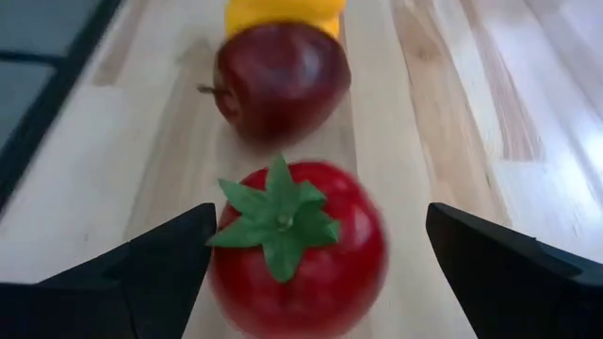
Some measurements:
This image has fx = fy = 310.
Distance and direction, both horizontal and vertical, from the gripper's aim to the red tomato @ (313, 307)? I need it in centimetres. Use a full sentence.
=> For a straight-on approach to the red tomato @ (313, 307), shift the end effector 0.6 cm left and 1.4 cm down.
How far does the hand need to go straight ahead to be even with the yellow pepper @ (325, 17)? I need it in centimetres. Use a full sentence.
=> Along the tool axis, the yellow pepper @ (325, 17) sits beyond the tool tip by 12.0 cm.
vertical offset of the yellow pepper @ (325, 17) from the tool axis in the gripper's own frame? I need it in centimetres. Use a full sentence.
=> The up/down offset of the yellow pepper @ (325, 17) from the tool axis, in the gripper's own frame, is 7.7 cm up.
How far off is the red tomato @ (313, 307) from whoever took this picture? I need it in centimetres. Use a full sentence.
=> The range from the camera to the red tomato @ (313, 307) is 9.0 cm.
